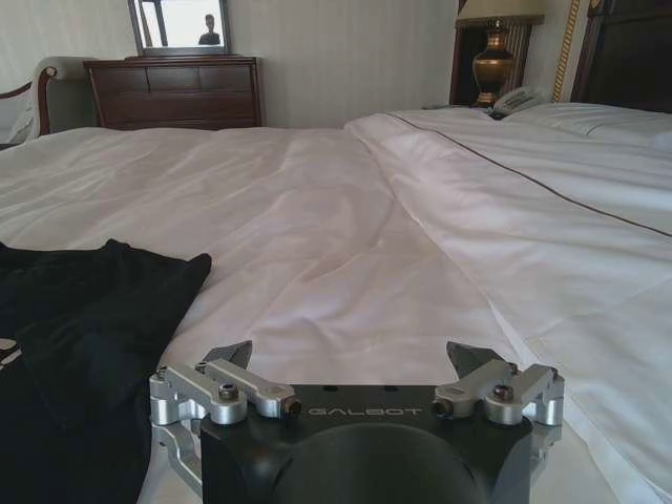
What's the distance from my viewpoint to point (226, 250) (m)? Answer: 0.601
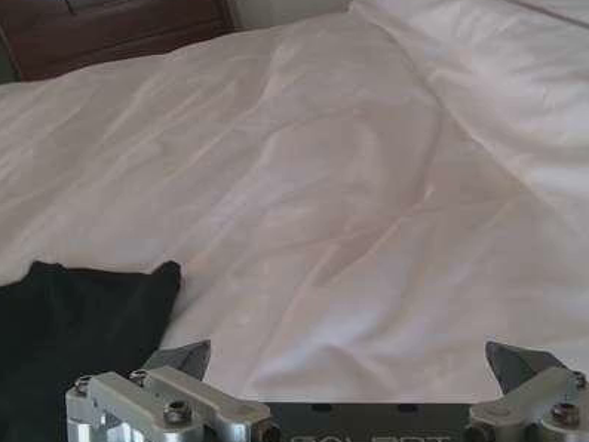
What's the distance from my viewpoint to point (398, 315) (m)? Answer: 0.387
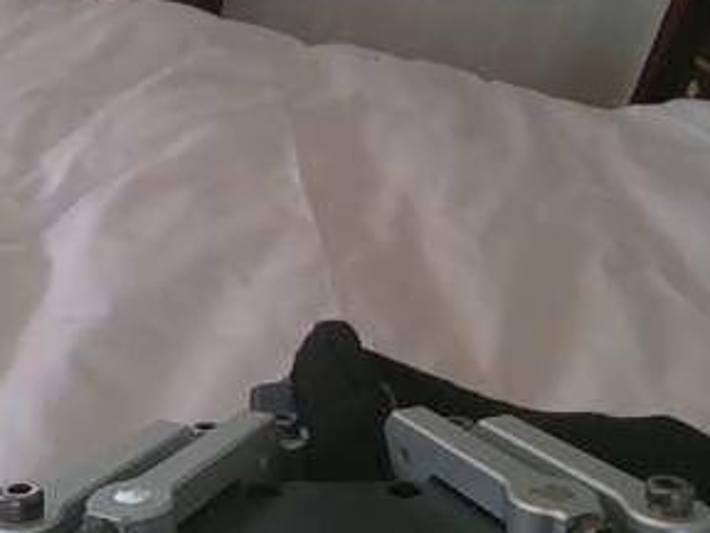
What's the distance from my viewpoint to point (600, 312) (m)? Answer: 0.743
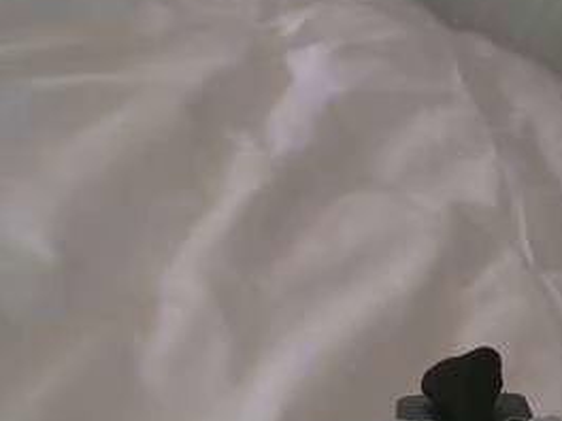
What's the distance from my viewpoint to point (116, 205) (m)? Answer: 0.389
